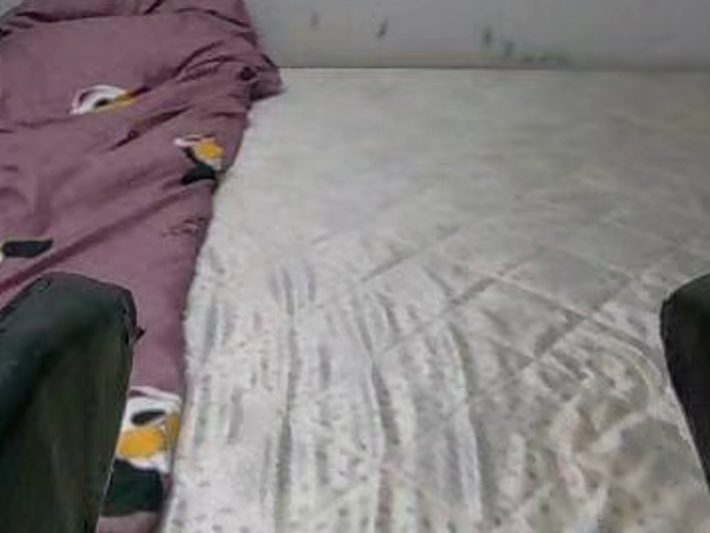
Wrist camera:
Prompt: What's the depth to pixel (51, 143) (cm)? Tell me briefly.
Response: Pixel (51, 143) has a depth from the camera of 98.9cm.

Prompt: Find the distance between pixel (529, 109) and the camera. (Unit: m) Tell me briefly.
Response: The depth of pixel (529, 109) is 1.218m.

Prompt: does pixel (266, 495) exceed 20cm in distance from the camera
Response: yes

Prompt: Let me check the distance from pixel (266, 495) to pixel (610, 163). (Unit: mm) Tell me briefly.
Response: Going straight from pixel (266, 495) to pixel (610, 163) covers 687mm.

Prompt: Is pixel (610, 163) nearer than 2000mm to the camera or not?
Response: yes

